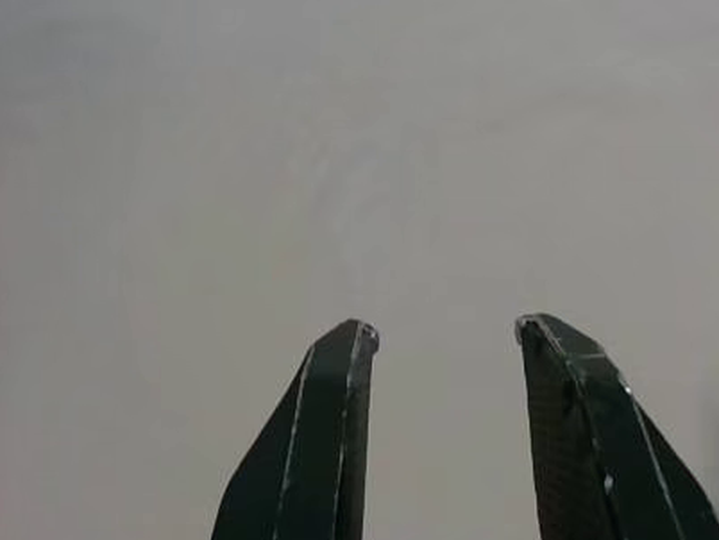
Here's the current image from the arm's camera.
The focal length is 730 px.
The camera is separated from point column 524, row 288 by 41.9 cm.
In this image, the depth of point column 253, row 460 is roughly 7.8 cm.
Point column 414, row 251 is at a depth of 45.0 cm.
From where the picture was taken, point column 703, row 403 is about 36.7 cm away.
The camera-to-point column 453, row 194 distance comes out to 46.8 cm.
